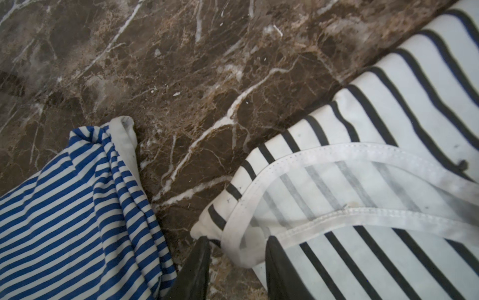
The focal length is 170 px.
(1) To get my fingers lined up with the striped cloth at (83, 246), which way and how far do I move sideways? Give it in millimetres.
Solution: left: 132mm
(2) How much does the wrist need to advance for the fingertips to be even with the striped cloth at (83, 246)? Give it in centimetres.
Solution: 3.1cm
